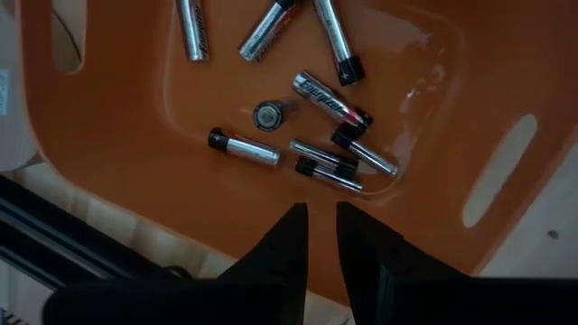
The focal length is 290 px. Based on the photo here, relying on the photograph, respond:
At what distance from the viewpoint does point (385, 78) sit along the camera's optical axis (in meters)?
0.162

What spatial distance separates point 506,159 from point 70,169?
19.0 cm

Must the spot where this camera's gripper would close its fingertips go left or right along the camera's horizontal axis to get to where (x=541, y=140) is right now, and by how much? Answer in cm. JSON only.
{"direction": "right", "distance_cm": 7.1}

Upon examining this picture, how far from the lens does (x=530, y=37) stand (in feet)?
0.341

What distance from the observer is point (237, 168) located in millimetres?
192

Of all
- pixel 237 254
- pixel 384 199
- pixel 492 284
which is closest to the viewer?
pixel 492 284

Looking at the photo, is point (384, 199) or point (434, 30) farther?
point (384, 199)

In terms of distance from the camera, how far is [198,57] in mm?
173

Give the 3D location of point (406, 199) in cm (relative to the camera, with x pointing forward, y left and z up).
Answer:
(16.7, -6.6, -2.0)

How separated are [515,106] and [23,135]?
11.36 inches

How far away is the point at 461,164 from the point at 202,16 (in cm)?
16.3

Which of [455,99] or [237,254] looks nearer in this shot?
[237,254]

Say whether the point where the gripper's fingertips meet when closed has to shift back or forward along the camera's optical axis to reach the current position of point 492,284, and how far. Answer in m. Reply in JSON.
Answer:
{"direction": "back", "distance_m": 0.075}

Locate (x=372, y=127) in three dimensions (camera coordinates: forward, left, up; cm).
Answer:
(17.1, -4.8, 2.2)

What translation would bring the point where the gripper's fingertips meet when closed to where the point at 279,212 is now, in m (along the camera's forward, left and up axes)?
(0.063, 0.017, -0.009)

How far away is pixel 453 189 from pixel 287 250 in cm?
9.9

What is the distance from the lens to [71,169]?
0.142 meters

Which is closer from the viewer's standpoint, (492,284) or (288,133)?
(492,284)

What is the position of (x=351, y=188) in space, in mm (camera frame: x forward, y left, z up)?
(177, -37, -14)

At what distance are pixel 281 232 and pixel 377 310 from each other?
3.0cm

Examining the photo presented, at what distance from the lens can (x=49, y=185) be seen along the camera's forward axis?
0.849 feet

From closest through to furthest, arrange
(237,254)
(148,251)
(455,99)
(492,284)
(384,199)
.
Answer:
(492,284) → (237,254) → (455,99) → (384,199) → (148,251)

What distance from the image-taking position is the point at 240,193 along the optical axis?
17.6 centimetres

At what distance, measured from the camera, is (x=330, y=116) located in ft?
0.547

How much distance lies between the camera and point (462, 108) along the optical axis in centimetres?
14.9

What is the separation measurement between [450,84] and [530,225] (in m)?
0.097

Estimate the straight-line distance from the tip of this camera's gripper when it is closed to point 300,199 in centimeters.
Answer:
7.8
